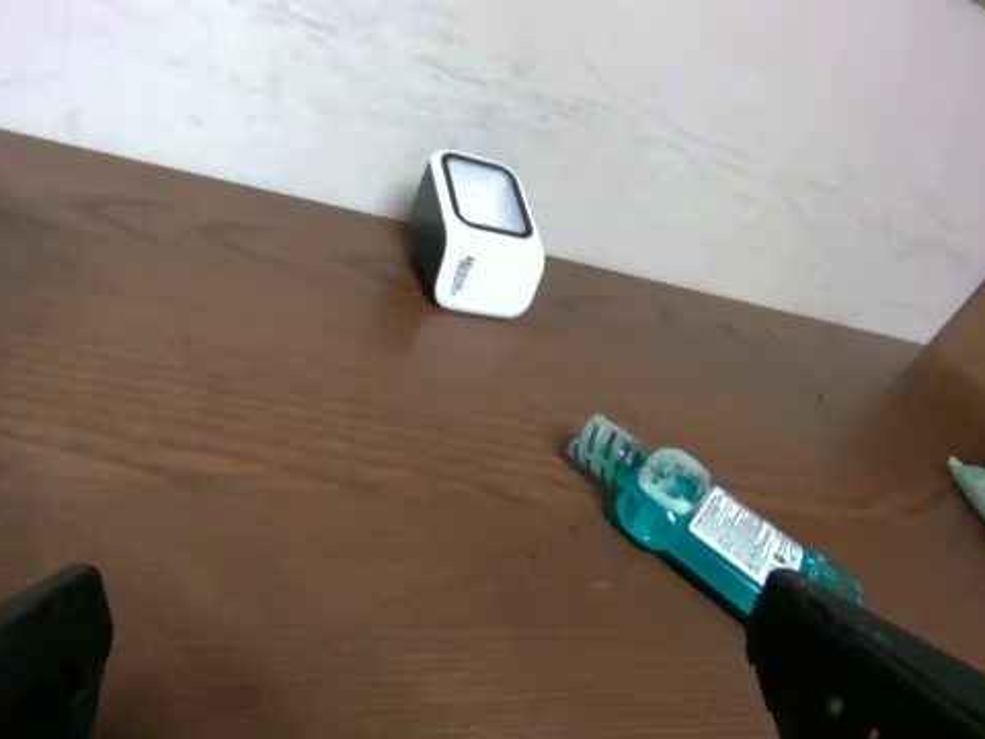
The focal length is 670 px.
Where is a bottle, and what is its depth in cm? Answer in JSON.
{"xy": [674, 512], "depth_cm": 35.4}
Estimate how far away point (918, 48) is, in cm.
63.5
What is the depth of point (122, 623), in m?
0.239
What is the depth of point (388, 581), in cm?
29.7
